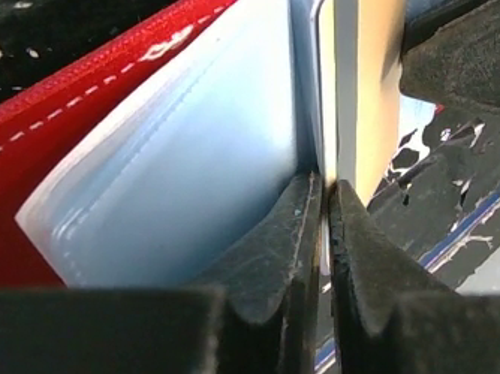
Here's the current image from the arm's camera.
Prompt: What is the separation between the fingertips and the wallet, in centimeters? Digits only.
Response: 5.4

